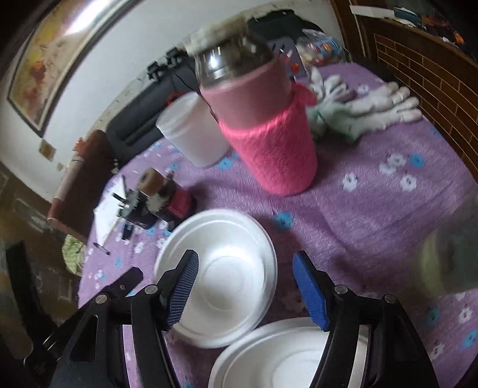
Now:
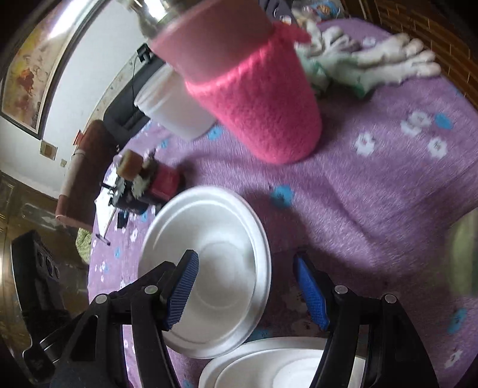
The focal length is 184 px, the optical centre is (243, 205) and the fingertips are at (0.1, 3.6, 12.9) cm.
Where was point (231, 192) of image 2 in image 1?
[245, 214]
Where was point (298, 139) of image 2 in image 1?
[298, 177]
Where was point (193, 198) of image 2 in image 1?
[209, 217]
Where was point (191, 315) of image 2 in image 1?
[201, 316]
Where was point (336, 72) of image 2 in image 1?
[332, 121]
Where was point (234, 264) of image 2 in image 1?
[241, 273]
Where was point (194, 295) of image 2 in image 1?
[201, 299]
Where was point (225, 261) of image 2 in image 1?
[233, 271]
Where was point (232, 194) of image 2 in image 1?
[246, 215]
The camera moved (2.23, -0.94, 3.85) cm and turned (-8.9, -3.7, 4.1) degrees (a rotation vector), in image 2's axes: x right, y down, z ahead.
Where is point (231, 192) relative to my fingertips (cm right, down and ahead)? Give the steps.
In image 1: (245, 214)
Lens distortion: small
With the camera's turn undone = (245, 214) rotated by (8.9, 3.7, -4.1) degrees = (257, 185)
Parallax in x = 257 - 231 = 26 px
Pixels from centre = 257 - 243 = 14 px
Depth = (focal length * move right - pixels from centre * move ahead) / parallax = (184 * 2.23 - 14 * 3.85) / 26 = (410.32 - 53.9) / 26 = 356.42 / 26 = 13.7 cm
Right of the camera = (x - centre x) * depth / focal length = (231 - 243) * 13.7 / 184 = -0.9 cm
Down from the camera = (y - centre y) * depth / focal length = (192 - 205) * 13.7 / 184 = -1.0 cm
Offset = (right, down, depth) - fingertips = (-0.9, -1.0, 13.7) - (0.1, 3.6, 12.9) = (-1.0, -4.6, 0.8) cm
Between the fingers? no
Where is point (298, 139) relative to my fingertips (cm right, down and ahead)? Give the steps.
In image 1: (298, 177)
Lens distortion: small
With the camera's turn undone = (298, 177) rotated by (8.9, 3.7, -4.1) degrees = (310, 141)
Parallax in x = 310 - 298 = 12 px
Pixels from centre = 310 - 243 = 67 px
Depth = (focal length * move right - pixels from centre * move ahead) / parallax = (184 * 2.23 - 67 * 3.85) / 12 = (410.32 - 257.95) / 12 = 152.37 / 12 = 12.7 cm
Right of the camera: about 4.0 cm
Down from the camera: about -4.9 cm
Offset = (right, down, depth) - fingertips = (4.0, -4.9, 12.7) - (0.1, 3.6, 12.9) = (3.9, -8.5, -0.2) cm
Between the fingers? no
